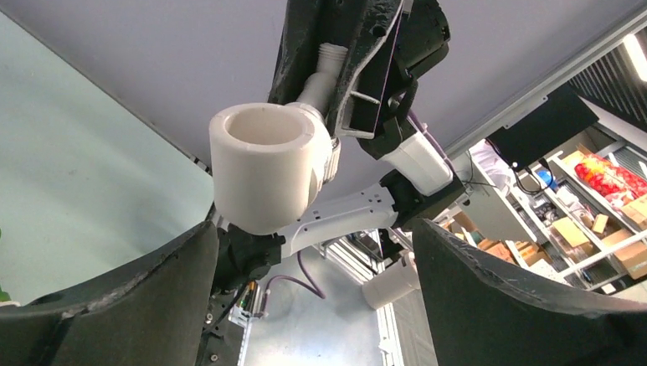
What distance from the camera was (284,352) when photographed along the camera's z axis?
2.019 feet

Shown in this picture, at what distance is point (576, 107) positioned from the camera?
2.712 feet

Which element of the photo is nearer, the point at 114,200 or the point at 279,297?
the point at 114,200

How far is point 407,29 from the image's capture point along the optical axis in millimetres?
300

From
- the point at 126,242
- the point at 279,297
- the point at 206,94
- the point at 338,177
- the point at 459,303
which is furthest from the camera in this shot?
the point at 338,177

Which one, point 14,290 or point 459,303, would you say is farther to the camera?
point 14,290

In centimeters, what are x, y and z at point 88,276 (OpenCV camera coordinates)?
(-29.3, 11.7, 44.1)

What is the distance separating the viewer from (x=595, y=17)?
2.198ft

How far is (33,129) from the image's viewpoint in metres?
0.503

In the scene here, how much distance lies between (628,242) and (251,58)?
4.232 m

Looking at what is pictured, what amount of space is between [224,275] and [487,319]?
0.508 meters

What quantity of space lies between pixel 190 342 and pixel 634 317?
0.114m

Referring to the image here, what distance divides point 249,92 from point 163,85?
176 millimetres

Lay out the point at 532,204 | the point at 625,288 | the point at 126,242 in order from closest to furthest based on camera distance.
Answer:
the point at 126,242 → the point at 625,288 → the point at 532,204

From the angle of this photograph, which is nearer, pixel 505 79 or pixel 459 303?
pixel 459 303

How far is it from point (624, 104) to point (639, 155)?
638mm

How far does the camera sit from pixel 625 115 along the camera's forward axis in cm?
421.3

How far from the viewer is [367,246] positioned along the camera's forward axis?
44.42 inches

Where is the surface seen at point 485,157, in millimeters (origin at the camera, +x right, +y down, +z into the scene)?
(438, -70, 979)

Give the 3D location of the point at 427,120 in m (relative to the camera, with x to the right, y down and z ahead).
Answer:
(0.223, -0.135, 0.777)

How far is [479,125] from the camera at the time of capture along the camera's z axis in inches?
30.27

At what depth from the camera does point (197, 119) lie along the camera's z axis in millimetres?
776

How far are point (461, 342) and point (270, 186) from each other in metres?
0.070
